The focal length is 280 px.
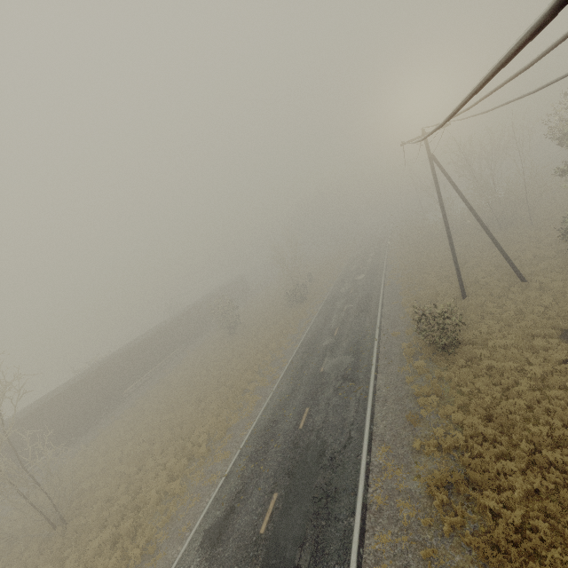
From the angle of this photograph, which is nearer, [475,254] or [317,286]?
[475,254]

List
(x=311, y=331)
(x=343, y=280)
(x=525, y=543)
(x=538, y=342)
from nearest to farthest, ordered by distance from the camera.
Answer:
(x=525, y=543) → (x=538, y=342) → (x=311, y=331) → (x=343, y=280)

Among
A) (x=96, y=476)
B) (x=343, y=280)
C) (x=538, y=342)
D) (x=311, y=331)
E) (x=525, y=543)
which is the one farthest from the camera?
(x=343, y=280)

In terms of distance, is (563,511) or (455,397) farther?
(455,397)

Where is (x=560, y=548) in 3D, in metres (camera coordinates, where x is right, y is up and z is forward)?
(7.08, -6.77, 7.28)

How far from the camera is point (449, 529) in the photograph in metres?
8.45

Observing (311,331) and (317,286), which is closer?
(311,331)

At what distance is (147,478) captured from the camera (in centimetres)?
1694

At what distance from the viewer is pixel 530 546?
24.6 ft

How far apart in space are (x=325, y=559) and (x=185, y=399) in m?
19.6

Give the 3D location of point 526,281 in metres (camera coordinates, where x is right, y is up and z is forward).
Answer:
(16.12, 0.15, 18.86)

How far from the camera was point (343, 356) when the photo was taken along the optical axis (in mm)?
20281

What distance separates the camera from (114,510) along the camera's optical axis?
15.8m

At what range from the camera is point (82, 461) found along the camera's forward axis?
884 inches

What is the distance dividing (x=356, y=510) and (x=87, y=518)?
1590cm

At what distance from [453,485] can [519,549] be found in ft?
6.17

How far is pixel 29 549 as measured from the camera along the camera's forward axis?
1575 centimetres

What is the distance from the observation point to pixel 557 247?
21.7 metres

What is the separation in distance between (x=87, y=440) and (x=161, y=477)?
1459 cm

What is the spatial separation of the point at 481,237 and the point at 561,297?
18.7 metres
